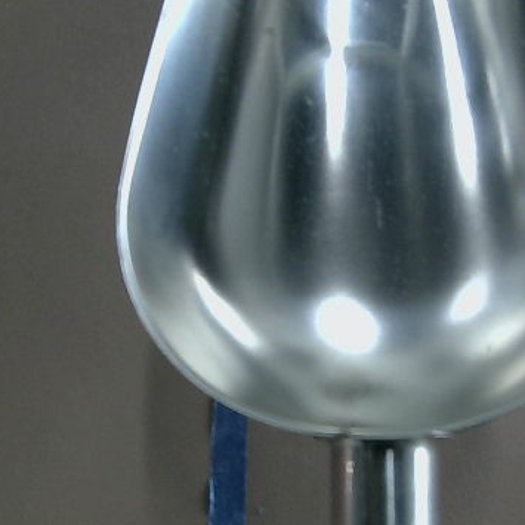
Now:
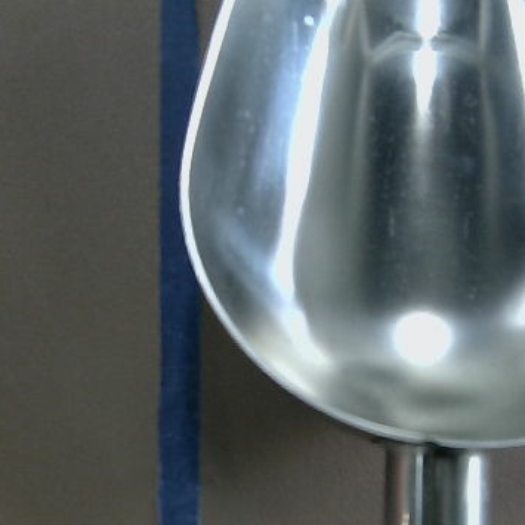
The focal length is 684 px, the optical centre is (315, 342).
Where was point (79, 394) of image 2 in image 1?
[144, 432]
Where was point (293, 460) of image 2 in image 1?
[325, 495]
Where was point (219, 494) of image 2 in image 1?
[261, 522]
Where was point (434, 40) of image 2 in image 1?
moved
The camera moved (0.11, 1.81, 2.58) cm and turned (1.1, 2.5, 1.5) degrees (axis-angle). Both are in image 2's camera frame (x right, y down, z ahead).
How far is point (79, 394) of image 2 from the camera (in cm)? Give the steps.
Same point in image 1: (144, 432)
Lens distortion: small
Corrected for the turn = (144, 432) rotated by (-1.1, -2.5, -1.5) degrees = (114, 451)
Disparity in y = 451 - 394 = 57 px
Pixels from centre = 451 - 342 = 109 px
Depth = (focal length * move down - pixels from centre * move ahead) / disparity = (684 * 1.81 - 109 * 2.58) / 57 = (1238.04 - 281.22) / 57 = 956.82 / 57 = 16.8 cm
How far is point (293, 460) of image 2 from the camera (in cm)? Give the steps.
Same point in image 1: (325, 495)
Lens distortion: small
Corrected for the turn = (325, 495) rotated by (-1.1, -2.5, -1.5) degrees = (299, 509)
Disparity in y = 509 - 460 = 49 px
Pixels from centre = 509 - 342 = 167 px
Depth = (focal length * move down - pixels from centre * move ahead) / disparity = (684 * 1.81 - 167 * 2.58) / 49 = (1238.04 - 430.86) / 49 = 807.18 / 49 = 16.5 cm
